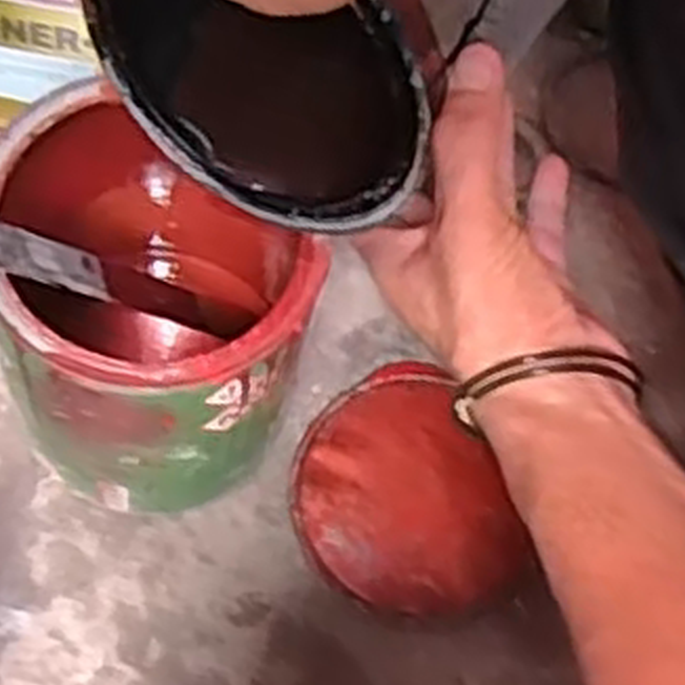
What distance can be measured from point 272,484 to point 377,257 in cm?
24.1

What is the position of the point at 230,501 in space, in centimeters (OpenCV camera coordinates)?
(-6.5, 9.2, 69.5)

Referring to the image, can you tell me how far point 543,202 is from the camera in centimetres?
55.2

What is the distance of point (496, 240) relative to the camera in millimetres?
441

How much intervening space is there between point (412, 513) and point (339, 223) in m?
0.222

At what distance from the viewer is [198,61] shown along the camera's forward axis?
537 millimetres

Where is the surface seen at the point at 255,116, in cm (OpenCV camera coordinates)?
(-3.9, -10.0, 54.8)

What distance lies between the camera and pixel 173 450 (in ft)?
1.947

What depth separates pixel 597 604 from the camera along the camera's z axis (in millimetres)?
353

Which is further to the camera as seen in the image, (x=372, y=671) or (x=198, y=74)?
(x=372, y=671)

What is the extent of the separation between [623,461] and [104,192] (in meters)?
0.370

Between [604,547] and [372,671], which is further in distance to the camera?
[372,671]

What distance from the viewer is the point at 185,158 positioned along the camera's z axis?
0.551 meters

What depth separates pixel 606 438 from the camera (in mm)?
407

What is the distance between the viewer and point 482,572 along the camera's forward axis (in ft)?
2.245

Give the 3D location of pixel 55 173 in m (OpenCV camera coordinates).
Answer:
(-0.152, -0.089, 0.644)

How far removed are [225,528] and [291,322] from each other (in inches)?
7.58

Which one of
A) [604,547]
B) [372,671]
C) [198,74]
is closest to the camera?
[604,547]

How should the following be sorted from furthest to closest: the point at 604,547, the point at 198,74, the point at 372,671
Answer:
the point at 372,671 > the point at 198,74 > the point at 604,547

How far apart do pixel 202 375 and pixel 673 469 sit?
8.39 inches

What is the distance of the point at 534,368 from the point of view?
43.6cm

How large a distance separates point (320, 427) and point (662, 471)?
0.334 metres
